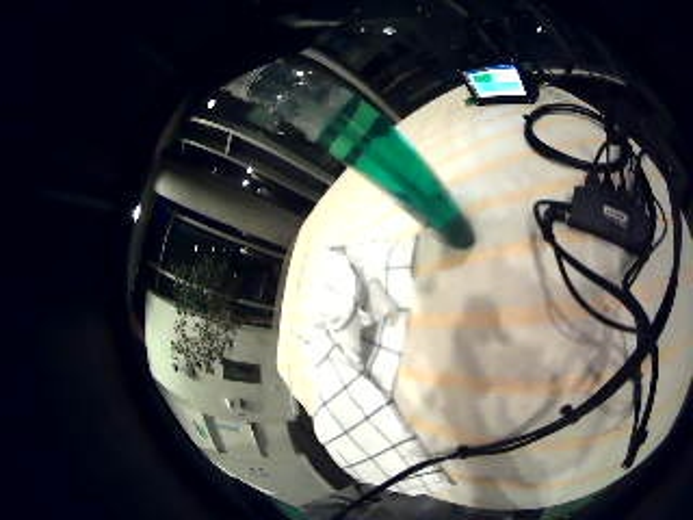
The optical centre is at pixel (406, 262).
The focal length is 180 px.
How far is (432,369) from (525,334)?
10.5 centimetres

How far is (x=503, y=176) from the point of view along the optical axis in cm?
18.2

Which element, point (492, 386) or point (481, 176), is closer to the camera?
point (492, 386)

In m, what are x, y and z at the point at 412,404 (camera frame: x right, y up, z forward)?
(0.008, -0.171, 0.169)

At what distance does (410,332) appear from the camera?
206 millimetres

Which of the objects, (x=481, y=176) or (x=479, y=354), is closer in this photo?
(x=479, y=354)

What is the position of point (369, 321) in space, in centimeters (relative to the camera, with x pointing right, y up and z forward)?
(-5.0, -8.1, 22.9)

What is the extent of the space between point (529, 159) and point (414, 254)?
201mm

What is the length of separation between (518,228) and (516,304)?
76 mm

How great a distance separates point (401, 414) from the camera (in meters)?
0.171

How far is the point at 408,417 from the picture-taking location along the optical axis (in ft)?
0.540

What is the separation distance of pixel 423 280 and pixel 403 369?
0.378 feet

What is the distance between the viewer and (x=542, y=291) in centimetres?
12.6

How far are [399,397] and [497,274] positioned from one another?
189 millimetres

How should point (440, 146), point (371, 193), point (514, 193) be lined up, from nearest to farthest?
point (514, 193)
point (440, 146)
point (371, 193)

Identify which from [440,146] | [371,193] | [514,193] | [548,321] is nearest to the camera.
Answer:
[548,321]

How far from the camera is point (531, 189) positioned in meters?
0.154

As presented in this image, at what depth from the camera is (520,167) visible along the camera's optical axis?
0.551 ft

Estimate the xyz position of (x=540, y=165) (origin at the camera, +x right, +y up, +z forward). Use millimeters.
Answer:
(160, 115, 150)

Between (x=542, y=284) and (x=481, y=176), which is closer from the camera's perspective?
(x=542, y=284)

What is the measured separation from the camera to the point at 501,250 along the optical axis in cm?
16.4

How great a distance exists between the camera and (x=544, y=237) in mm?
99

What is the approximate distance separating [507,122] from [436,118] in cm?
21.4
